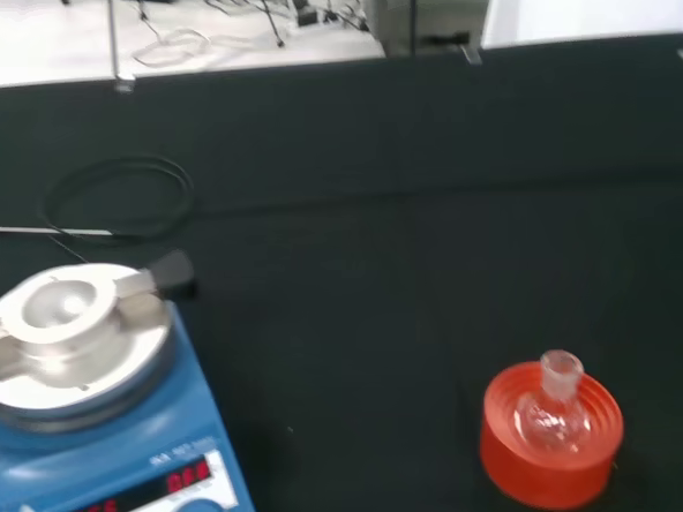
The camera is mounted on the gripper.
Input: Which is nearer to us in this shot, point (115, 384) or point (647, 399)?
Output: point (115, 384)
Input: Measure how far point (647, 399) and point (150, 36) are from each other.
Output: 260.1 centimeters
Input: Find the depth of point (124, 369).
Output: 49.9 centimeters
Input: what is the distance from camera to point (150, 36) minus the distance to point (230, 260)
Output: 205.7 centimeters
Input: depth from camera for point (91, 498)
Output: 46.3 centimeters
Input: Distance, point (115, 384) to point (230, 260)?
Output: 24.0 centimeters
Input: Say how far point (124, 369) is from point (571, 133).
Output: 61.7 centimeters
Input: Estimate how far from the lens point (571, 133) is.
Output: 86.9 centimeters
